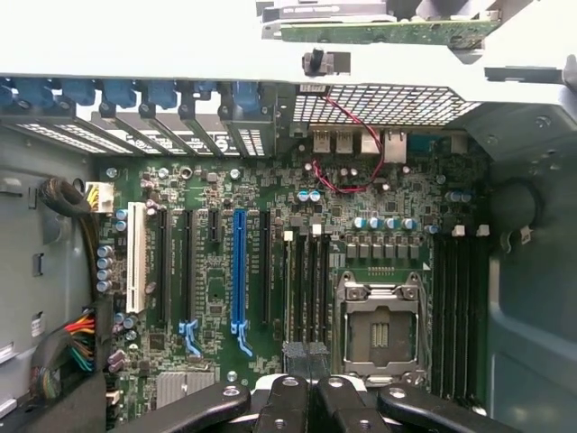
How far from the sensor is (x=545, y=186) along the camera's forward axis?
0.777 feet

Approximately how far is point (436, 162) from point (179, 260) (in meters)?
0.230

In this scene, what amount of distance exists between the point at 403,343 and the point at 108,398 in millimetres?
244

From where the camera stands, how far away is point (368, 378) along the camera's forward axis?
291 mm

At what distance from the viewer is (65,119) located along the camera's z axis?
0.611 feet

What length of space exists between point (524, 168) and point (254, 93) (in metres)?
0.206

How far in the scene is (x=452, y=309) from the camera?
29.6 centimetres

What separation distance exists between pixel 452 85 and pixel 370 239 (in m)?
0.165

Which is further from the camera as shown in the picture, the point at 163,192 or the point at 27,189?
the point at 163,192

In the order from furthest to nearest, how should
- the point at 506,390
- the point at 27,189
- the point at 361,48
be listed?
the point at 506,390 → the point at 27,189 → the point at 361,48

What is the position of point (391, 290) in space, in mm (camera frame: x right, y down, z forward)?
(86, 58, 292)

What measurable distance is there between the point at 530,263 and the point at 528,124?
11.0cm

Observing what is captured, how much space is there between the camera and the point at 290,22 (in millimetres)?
233

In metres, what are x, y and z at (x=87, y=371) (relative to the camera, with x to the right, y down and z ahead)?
(-0.151, 0.114, 0.266)

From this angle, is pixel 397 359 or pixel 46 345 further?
pixel 397 359

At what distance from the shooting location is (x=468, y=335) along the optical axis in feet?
0.969

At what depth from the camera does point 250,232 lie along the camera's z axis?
294mm

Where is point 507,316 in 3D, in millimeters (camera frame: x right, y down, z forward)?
(175, 76, 280)

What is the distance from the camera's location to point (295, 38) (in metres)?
0.247

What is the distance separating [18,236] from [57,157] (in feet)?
0.208

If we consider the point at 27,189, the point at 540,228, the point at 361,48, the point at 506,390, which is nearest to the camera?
the point at 361,48

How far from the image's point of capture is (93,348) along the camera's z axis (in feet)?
0.880

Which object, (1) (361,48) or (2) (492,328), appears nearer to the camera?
(1) (361,48)
